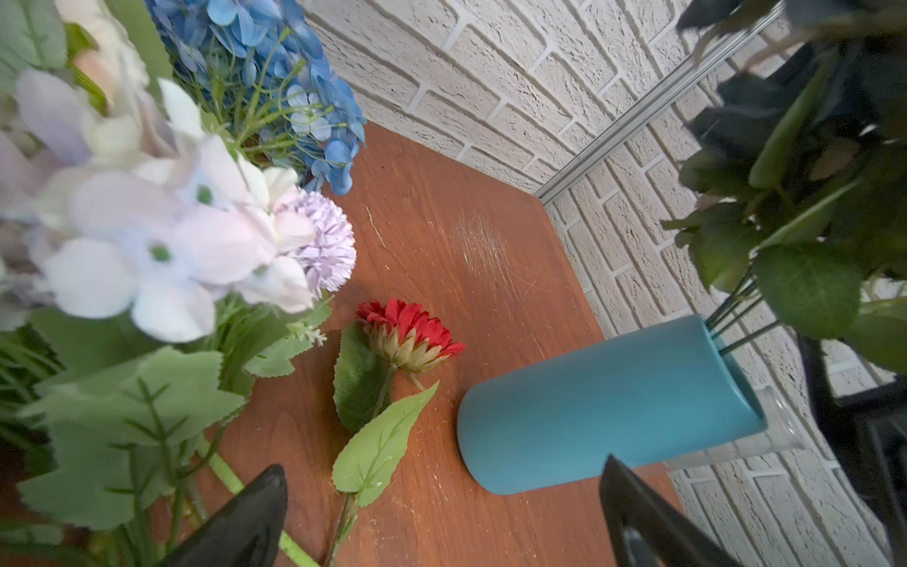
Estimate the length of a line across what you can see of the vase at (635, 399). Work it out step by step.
True size ≈ 21.9 cm
Edges: (460, 450), (740, 370)
Apparent size = √((740 − 460)² + (450 − 370)²) = 291 px
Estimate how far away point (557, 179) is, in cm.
76.5
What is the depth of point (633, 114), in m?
0.647
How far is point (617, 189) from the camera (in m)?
0.687
